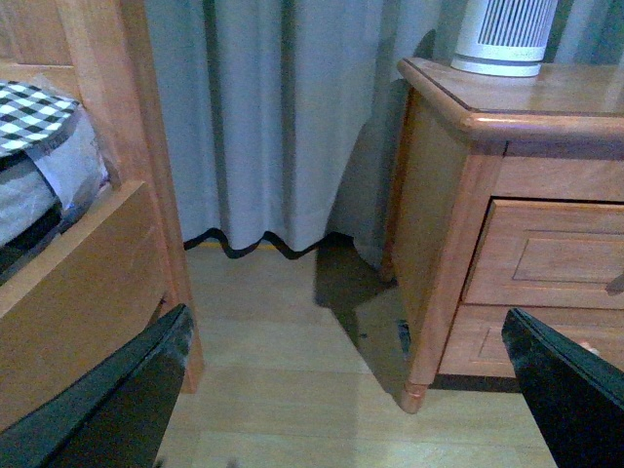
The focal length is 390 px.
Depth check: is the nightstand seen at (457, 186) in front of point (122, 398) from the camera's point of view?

no

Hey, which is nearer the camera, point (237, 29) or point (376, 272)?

point (237, 29)

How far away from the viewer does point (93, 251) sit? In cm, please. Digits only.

35.4

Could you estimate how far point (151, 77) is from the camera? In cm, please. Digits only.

44.4

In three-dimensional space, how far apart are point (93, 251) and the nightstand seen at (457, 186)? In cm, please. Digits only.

36.8

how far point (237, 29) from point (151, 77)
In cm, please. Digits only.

32.6

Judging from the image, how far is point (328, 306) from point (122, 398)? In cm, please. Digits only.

79.4

